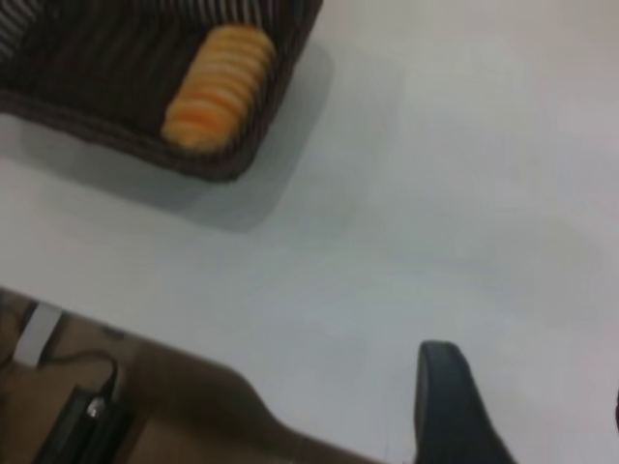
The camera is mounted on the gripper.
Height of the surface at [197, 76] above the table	0.07 m
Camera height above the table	0.43 m
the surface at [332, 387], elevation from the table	0.00 m
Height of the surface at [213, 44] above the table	0.06 m
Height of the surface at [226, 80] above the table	0.08 m
